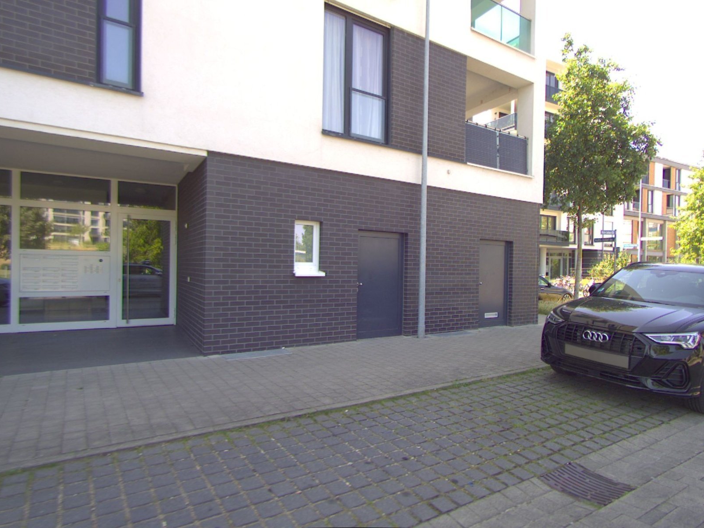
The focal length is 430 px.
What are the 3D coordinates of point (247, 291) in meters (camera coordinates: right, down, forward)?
(-1.67, 0.43, 6.93)

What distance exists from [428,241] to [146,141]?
5.47 m

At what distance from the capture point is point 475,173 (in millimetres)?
9706

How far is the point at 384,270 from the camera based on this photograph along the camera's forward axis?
8595mm

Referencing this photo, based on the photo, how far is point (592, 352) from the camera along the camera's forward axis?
4.90 m

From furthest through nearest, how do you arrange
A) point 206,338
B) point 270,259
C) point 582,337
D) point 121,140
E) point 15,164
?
point 15,164
point 270,259
point 206,338
point 121,140
point 582,337

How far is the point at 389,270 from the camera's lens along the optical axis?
8.66 meters

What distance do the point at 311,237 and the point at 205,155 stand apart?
2175 mm

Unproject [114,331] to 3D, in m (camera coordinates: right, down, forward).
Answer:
(-4.87, 1.32, 8.98)

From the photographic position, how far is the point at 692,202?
86.2ft

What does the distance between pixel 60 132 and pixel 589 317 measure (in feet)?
22.7

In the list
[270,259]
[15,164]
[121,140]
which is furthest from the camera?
[15,164]

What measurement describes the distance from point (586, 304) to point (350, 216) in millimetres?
4266

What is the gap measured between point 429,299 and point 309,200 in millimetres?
3349

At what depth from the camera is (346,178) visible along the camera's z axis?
7.93 meters

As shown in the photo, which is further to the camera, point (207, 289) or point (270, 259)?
point (270, 259)

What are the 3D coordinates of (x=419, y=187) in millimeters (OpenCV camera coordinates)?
(1336, -1452, 8492)

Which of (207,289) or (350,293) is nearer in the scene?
(207,289)

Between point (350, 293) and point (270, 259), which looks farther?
point (350, 293)

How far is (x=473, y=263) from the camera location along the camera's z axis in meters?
9.71

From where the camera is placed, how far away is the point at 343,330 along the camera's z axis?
7.94 meters

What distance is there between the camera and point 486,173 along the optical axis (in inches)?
390

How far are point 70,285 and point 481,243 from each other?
8768 mm
